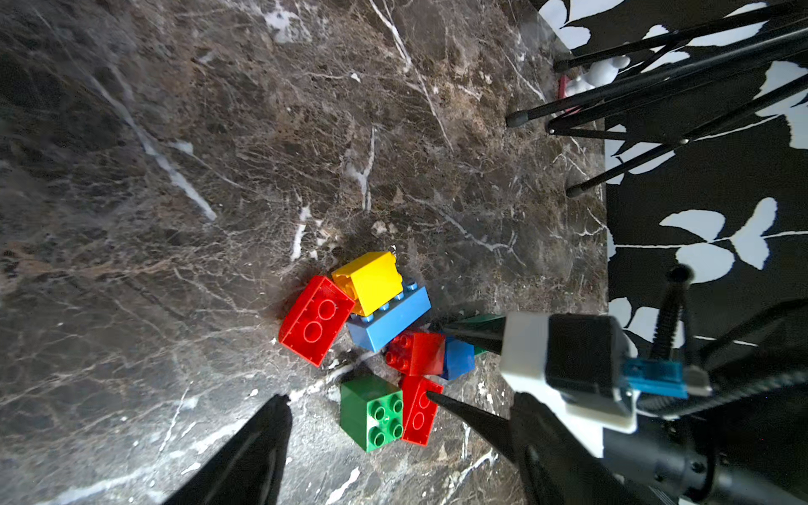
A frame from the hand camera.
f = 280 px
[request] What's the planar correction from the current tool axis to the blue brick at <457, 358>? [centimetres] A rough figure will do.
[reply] 6 centimetres right / 12 centimetres down.
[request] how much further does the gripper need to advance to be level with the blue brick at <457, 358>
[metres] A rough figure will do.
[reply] 0.13 metres.
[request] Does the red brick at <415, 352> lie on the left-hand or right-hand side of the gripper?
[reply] Right.
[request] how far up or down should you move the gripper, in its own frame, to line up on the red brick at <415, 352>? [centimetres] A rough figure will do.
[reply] 9 centimetres down.
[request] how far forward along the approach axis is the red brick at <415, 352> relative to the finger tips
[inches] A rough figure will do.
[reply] 4 inches.
